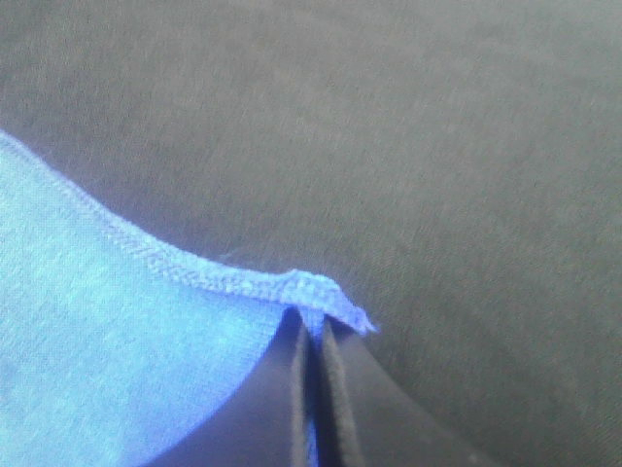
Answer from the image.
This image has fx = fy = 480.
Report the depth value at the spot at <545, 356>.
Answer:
26.8 cm.
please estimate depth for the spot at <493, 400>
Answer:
25.4 cm.
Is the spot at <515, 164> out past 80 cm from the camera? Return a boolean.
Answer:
False
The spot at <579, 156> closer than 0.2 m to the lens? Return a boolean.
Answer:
False
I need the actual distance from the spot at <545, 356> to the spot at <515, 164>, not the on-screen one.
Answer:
13.2 cm.
